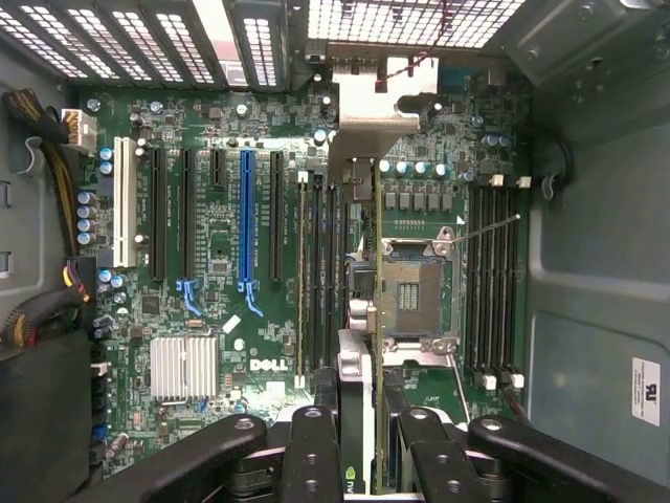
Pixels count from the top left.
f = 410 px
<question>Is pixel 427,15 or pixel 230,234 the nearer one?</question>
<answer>Pixel 427,15, it seems.</answer>
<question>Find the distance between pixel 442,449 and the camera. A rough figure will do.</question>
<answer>I'd estimate 9 centimeters.</answer>
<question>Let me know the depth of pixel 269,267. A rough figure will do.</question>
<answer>29 centimeters or so.</answer>
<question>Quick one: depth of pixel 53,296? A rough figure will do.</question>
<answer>Pixel 53,296 sits about 22 centimeters away.</answer>
